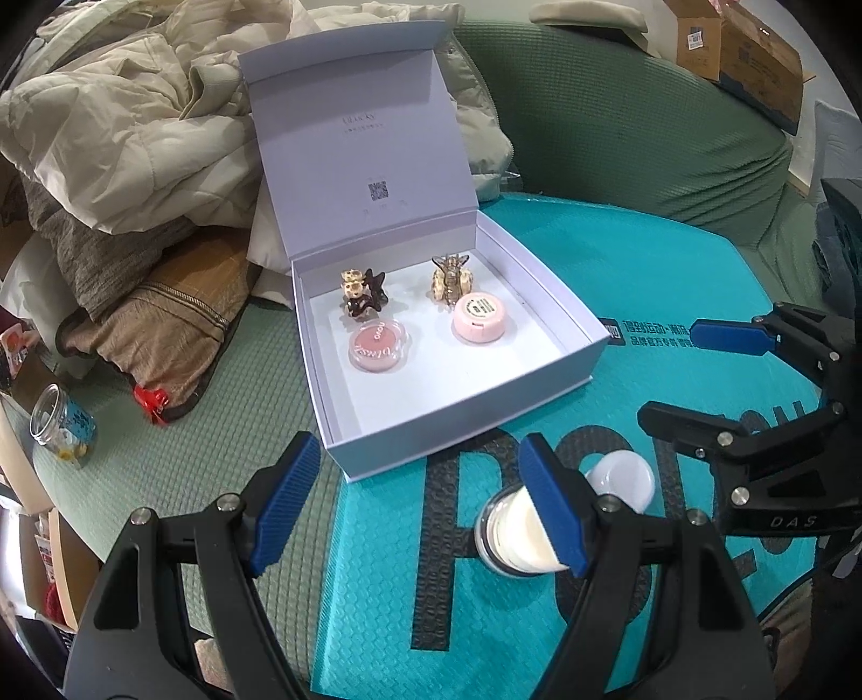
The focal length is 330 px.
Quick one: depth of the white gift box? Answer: 30 centimetres
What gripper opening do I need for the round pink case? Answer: 5 centimetres
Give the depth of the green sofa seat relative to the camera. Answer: 25 centimetres
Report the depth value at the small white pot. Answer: 15 centimetres
